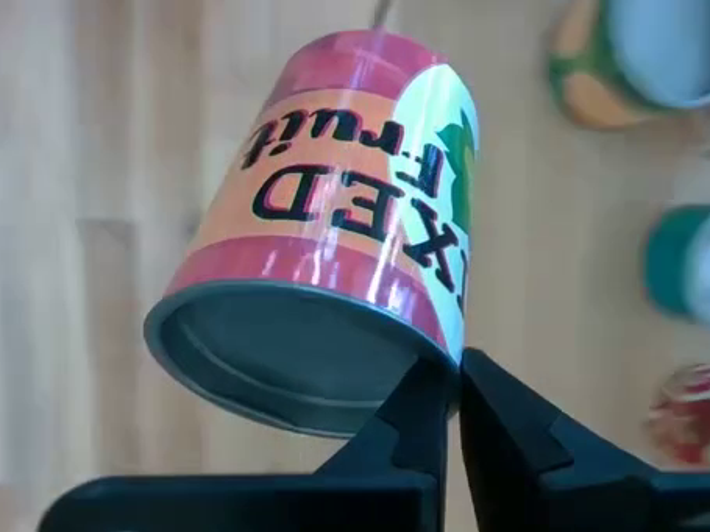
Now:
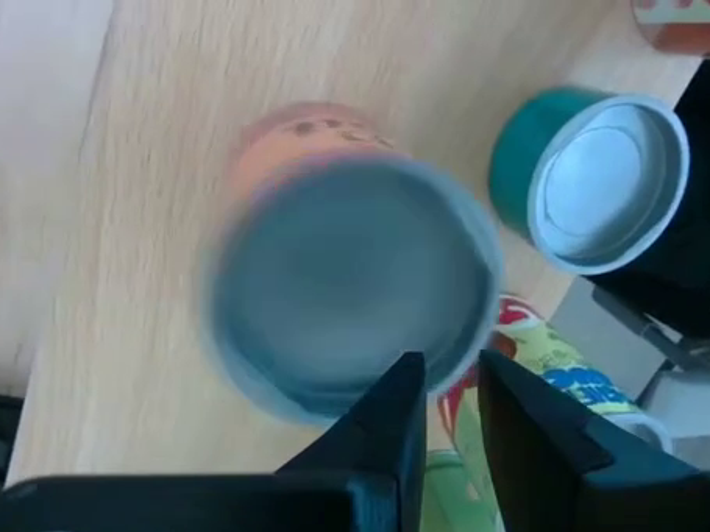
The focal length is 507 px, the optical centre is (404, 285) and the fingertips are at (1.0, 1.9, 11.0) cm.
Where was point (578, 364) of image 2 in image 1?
out of view
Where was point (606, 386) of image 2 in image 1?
out of view
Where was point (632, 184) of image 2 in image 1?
out of view
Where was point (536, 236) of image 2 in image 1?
[701, 318]
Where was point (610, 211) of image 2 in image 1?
out of view
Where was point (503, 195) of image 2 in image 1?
[664, 298]
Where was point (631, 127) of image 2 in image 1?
out of view
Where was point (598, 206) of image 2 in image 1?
out of view
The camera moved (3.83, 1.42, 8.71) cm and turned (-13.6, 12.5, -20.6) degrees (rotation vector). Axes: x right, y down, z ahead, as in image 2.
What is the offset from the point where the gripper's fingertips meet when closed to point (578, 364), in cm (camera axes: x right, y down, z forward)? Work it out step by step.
Match in image 1: out of view, so can't triangulate
Depth by eye ≈ 18.5 cm
Right of the camera = (x − centre x) × depth ÷ focal length = (578 − 404) × 18.5 ÷ 507 = 6.3 cm
Down from the camera = (y − centre y) × depth ÷ focal length = (364 − 285) × 18.5 ÷ 507 = 2.9 cm
From the fingertips = (right, down, depth) − fingertips = (6.3, 2.9, 18.5) − (1.0, 1.9, 11.0) = (5.3, 1.0, 7.5) cm
Would the fingertips close on that exact spot? no
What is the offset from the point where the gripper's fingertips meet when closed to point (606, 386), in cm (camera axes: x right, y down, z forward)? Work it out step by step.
Match in image 1: out of view, so can't triangulate
Depth by eye ≈ 17.4 cm
Right of the camera = (x − centre x) × depth ÷ focal length = (606 − 404) × 17.4 ÷ 507 = 6.9 cm
Down from the camera = (y − centre y) × depth ÷ focal length = (386 − 285) × 17.4 ÷ 507 = 3.5 cm
From the fingertips = (right, down, depth) − fingertips = (6.9, 3.5, 17.4) − (1.0, 1.9, 11.0) = (5.9, 1.6, 6.4) cm
Would the fingertips close on that exact spot? no
